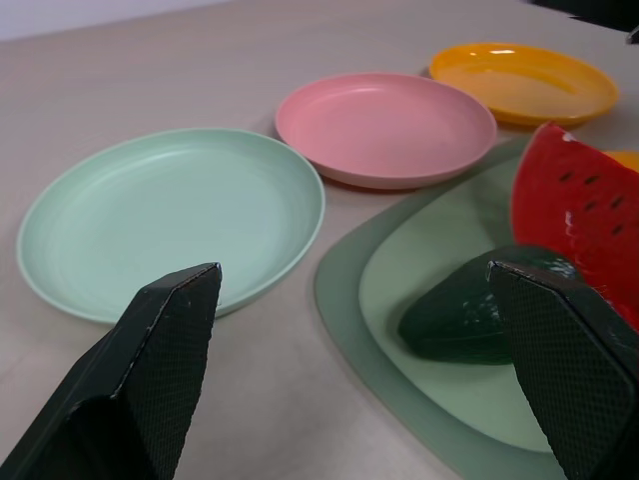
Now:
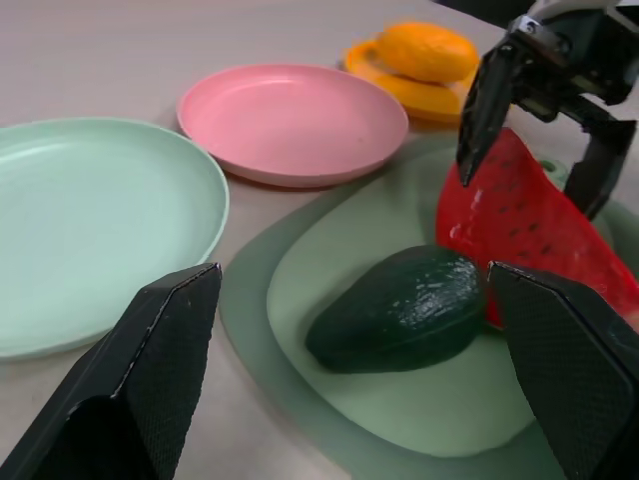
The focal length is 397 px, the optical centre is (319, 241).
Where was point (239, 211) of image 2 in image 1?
[331, 210]
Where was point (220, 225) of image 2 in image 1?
[317, 221]
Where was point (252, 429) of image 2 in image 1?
[346, 405]
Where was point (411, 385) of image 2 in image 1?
[500, 379]
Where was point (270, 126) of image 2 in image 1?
[359, 132]
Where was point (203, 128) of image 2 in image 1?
[298, 135]
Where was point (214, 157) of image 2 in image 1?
[310, 162]
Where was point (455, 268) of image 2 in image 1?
[553, 267]
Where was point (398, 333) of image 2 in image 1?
[489, 324]
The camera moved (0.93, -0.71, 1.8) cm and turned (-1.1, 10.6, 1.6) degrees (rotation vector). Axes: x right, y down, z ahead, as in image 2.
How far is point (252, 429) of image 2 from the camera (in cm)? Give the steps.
Same point in image 1: (346, 405)
Lens distortion: small
Corrected for the turn = (346, 405) rotated by (1.1, -10.6, -1.6) degrees = (277, 397)
Shift in y = 397 - 429 = -32 px
Pixels from centre = 397 - 241 = 156 px
Depth = (focal length * move down - pixels from centre * move ahead) / shift = (397 * (-0.71) - 156 * 1.8) / (-32) = (-281.87 - 280.8) / (-32) = -562.67 / (-32) = 17.6 cm
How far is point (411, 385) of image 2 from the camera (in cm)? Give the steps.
Same point in image 1: (500, 379)
Lens distortion: small
Corrected for the turn = (500, 379) rotated by (1.1, -10.6, -1.6) degrees = (420, 358)
Shift in y = 358 - 385 = -27 px
Pixels from centre = 358 - 241 = 117 px
Depth = (focal length * move down - pixels from centre * move ahead) / shift = (397 * (-0.71) - 117 * 1.8) / (-27) = (-281.87 - 210.6) / (-27) = -492.47 / (-27) = 18.2 cm
